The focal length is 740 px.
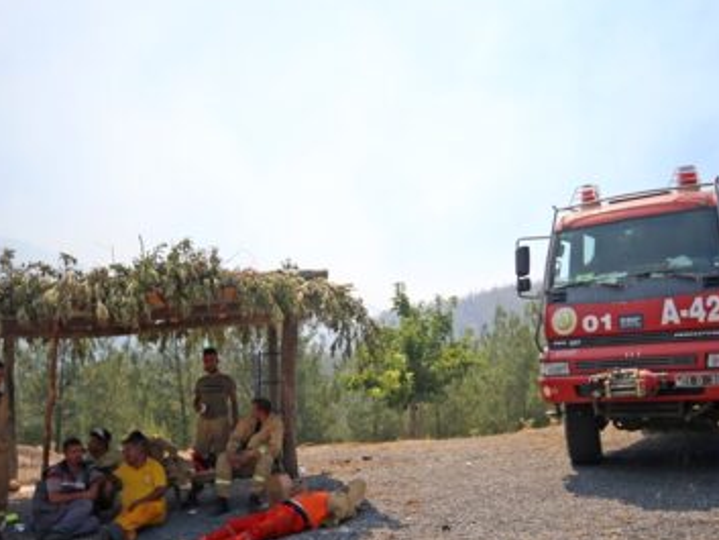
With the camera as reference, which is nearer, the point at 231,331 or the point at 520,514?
the point at 520,514

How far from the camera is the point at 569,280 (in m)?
7.91

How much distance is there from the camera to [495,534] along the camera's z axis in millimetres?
6035

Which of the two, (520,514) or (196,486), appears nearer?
(520,514)

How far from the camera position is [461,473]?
9.39m

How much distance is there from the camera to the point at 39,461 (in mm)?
16028

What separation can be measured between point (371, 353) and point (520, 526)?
136 inches

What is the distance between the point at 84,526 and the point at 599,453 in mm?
5690

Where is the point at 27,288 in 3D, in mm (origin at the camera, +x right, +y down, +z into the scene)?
(-3502, 200, 7760)

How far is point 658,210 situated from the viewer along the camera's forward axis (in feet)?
25.3

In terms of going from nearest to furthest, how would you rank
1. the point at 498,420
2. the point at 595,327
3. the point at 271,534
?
the point at 271,534, the point at 595,327, the point at 498,420

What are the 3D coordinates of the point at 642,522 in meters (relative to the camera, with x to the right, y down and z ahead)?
(2.28, 2.04, 5.96)

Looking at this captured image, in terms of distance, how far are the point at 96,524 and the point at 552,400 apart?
184 inches

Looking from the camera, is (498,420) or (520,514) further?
(498,420)

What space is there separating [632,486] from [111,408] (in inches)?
1067

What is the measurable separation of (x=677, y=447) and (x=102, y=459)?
23.5 ft

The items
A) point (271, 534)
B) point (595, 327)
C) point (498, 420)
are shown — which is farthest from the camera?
point (498, 420)

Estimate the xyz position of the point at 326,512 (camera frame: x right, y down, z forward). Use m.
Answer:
(-0.30, 2.24, 6.77)

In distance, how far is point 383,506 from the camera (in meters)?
7.67

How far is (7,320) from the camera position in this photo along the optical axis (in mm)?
8457

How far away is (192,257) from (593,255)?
170 inches

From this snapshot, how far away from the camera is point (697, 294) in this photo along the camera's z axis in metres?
7.08

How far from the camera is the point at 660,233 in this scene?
763 cm
